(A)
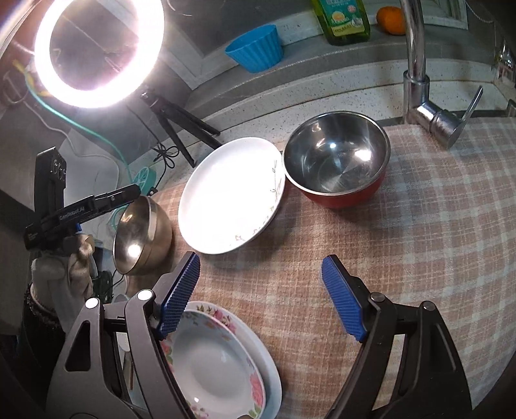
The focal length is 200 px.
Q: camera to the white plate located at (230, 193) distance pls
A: Approx. 11.8 in
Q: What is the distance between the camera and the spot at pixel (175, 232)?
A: Approx. 12.9 in
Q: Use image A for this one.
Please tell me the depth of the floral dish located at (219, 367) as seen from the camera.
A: Approx. 7.3 in
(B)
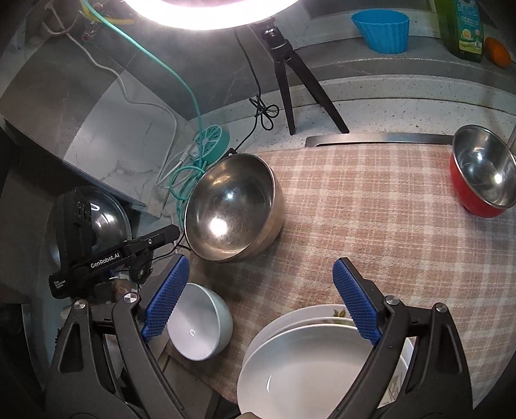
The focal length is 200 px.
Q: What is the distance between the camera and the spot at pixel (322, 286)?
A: Approx. 8.1 in
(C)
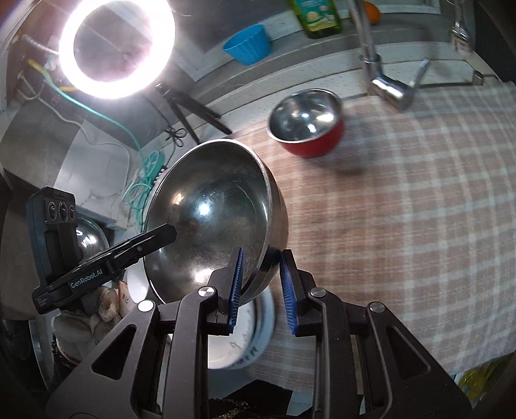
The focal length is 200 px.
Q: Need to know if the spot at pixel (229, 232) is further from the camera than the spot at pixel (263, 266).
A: Yep
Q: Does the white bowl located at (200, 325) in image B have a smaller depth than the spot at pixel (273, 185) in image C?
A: Nope
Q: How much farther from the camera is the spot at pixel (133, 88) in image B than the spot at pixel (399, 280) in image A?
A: 10.0 in
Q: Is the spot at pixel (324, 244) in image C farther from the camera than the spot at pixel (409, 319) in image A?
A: Yep
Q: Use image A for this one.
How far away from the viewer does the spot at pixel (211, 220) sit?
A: Approx. 11.4 in
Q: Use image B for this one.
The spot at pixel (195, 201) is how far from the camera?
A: Approx. 11.1 in
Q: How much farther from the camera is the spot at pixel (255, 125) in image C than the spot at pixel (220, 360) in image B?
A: 7.4 in
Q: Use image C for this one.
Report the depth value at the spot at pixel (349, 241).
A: Approx. 8.5 in
